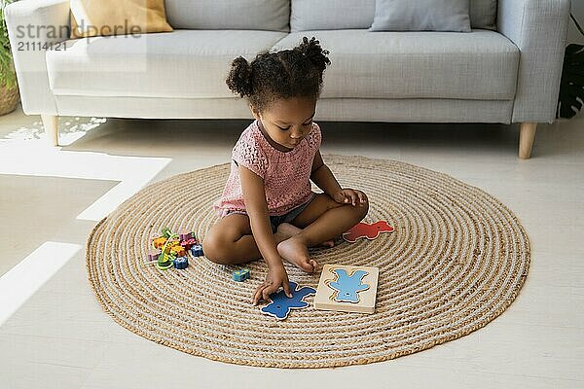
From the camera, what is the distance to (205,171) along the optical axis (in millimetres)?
2547

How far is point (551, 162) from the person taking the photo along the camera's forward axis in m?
2.56

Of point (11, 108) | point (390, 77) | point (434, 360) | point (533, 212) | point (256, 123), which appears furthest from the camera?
point (11, 108)

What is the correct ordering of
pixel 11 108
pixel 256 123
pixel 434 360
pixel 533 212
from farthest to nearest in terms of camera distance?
pixel 11 108
pixel 533 212
pixel 256 123
pixel 434 360

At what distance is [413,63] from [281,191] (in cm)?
90

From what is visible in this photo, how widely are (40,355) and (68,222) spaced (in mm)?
716

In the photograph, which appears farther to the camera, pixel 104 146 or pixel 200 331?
pixel 104 146

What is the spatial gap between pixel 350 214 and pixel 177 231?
0.52 m

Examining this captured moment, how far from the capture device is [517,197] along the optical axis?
88.8 inches

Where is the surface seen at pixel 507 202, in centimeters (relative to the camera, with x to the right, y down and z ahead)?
(68, 3, 222)

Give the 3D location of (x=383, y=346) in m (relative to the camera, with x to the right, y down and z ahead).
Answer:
(0.20, 0.33, 1.51)

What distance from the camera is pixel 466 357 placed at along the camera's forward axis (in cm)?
147

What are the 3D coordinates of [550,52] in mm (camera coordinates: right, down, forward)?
(912, -503, 2480)

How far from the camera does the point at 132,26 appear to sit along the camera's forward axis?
2.91 m

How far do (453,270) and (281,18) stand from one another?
1.67 metres

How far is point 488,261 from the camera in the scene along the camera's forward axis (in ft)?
6.08

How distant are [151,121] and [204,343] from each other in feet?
6.23

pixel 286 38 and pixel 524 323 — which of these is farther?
pixel 286 38

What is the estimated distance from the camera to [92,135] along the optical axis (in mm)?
3033

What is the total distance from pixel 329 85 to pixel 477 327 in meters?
1.27

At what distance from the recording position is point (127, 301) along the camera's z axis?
171 cm

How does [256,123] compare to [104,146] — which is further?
[104,146]

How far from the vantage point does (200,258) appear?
1.91m
